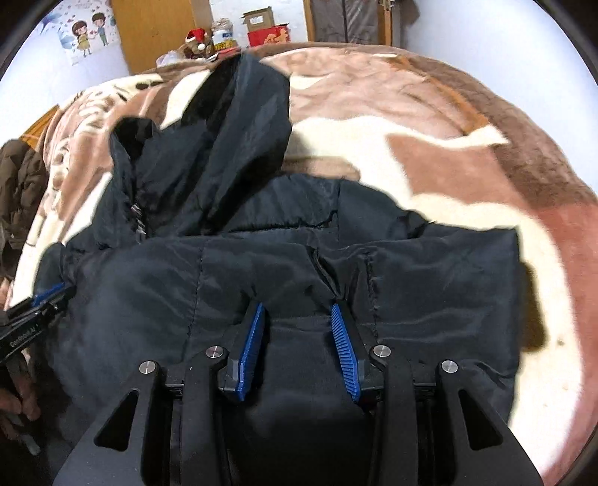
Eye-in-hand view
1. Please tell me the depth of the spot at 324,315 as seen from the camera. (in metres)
0.117m from the camera.
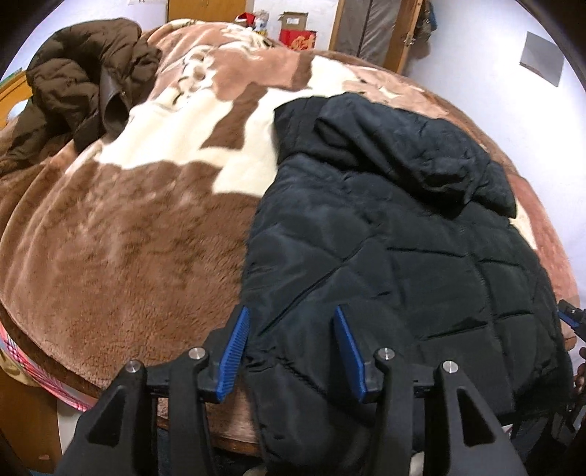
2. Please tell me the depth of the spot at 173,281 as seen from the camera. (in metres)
0.168m from the camera.
